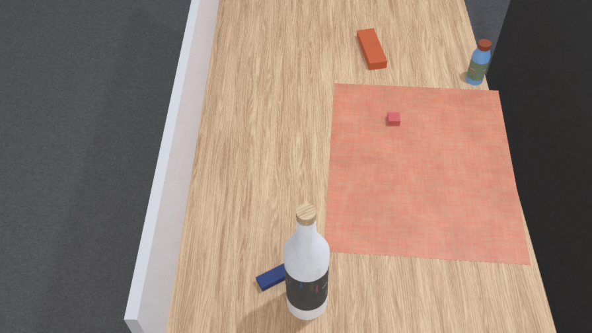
Give me the direct distance from the block at [271, 277] to the bottle at [479, 63]. Round it. Tell me briefly.
=> My estimate is 0.7 metres.
Farther one, the block at [271, 277] or the bottle at [479, 63]? Tell me briefly.
=> The bottle lies farther out.
What's the camera's distance to the point at [23, 103]? Round it. Tell me briefly.
=> About 2.6 metres from the camera.
Tell me: the point at [396, 117] or the point at [57, 248], which is nearer the camera? Tell me briefly.
=> Going with the point at [396, 117].
I'd like the distance from the camera to the point at [304, 281]. Round it. Tell me briefly.
=> I'd estimate 0.9 metres.
What is the depth value of the point at [324, 298]? Round it. Tell me briefly.
=> Its depth is about 1.0 metres.
How far from the camera would you say the point at [500, 47] is? Round it. Tell me briefly.
=> That's 2.3 metres.
